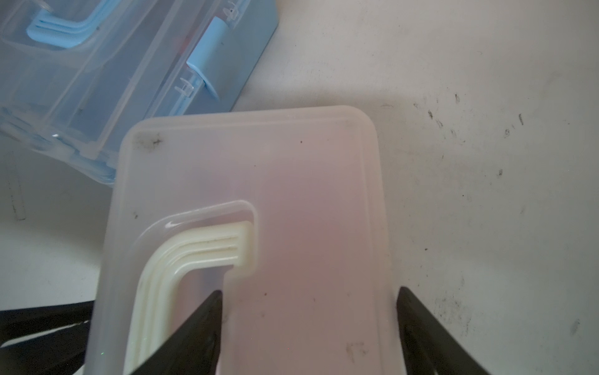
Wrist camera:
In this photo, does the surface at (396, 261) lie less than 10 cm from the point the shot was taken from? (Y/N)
N
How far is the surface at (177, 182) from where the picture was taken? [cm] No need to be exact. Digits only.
11
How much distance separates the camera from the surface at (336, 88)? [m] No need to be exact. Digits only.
0.26
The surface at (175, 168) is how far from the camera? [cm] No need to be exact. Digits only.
12
